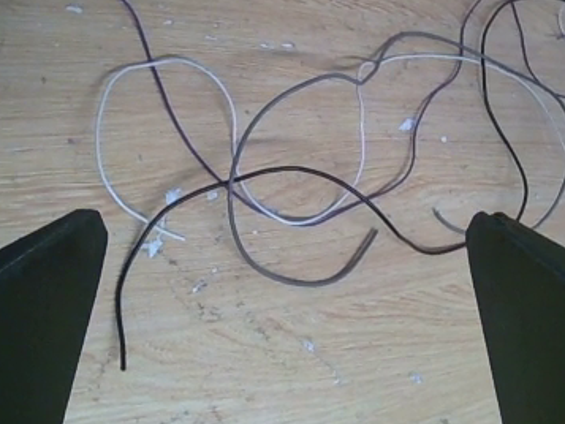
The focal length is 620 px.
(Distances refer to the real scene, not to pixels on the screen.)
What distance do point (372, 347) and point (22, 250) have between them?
1.036 feet

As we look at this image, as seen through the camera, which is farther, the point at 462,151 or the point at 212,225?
the point at 462,151

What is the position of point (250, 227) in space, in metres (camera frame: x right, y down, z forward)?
(-0.018, 0.008, 0.363)

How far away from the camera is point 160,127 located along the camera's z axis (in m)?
0.339

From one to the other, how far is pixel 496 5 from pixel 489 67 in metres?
0.060

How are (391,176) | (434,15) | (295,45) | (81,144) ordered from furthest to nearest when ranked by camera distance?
(434,15)
(391,176)
(295,45)
(81,144)

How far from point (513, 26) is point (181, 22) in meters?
0.296

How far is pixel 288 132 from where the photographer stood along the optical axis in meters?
0.381

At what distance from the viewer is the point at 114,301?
319 millimetres

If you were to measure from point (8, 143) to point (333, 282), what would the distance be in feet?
0.663

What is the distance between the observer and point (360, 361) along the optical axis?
395 millimetres

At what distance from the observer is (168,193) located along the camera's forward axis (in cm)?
33.8

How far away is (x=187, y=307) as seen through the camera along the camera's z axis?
1.113ft

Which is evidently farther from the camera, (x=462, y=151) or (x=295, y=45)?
(x=462, y=151)

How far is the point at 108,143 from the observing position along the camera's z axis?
1.060ft

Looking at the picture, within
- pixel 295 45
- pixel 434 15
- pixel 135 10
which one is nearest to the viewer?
pixel 135 10

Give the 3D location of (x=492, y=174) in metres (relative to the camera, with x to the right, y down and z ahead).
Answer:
(0.161, -0.029, 0.473)

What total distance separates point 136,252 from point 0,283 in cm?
23.1

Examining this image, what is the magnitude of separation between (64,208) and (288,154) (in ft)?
0.451

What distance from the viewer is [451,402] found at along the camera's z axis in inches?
16.96

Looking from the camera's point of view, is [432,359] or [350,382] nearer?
[350,382]

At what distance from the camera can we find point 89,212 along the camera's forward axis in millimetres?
144

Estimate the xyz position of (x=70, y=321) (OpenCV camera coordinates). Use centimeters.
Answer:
(-4.4, 2.3, 13.0)
